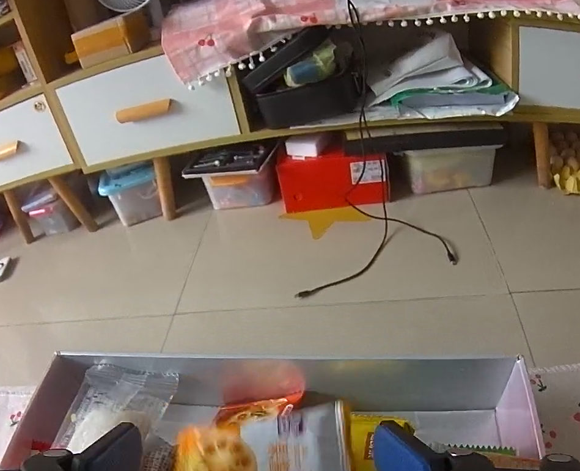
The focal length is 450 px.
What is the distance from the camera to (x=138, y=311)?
83.1 centimetres

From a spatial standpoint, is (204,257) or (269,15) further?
(204,257)

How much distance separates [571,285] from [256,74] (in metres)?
0.676

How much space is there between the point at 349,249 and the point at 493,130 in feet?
1.265

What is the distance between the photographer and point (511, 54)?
2.458ft

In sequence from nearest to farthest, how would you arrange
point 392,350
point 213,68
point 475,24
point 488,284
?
point 392,350 → point 488,284 → point 213,68 → point 475,24

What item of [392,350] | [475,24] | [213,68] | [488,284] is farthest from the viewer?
[475,24]

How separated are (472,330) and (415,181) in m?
0.390

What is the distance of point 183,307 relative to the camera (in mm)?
815

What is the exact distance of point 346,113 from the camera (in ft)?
2.775

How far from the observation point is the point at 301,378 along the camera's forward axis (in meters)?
0.216

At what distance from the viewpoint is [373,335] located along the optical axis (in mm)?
687

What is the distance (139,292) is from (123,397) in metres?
0.704

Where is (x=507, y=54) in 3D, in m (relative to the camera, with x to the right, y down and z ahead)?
(0.417, -0.365, 0.765)

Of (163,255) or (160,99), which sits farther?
(163,255)

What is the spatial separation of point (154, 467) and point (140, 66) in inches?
31.31

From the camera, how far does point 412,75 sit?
2.710 ft

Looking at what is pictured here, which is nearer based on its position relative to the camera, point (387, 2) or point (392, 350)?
point (392, 350)

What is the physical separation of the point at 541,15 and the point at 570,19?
0.204 feet

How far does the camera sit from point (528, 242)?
2.631ft

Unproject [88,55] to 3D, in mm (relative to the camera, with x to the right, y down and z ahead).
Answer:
(-388, -378, 806)

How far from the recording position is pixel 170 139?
90.7 cm

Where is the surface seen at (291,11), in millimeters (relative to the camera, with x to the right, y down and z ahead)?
(8, -410, 759)
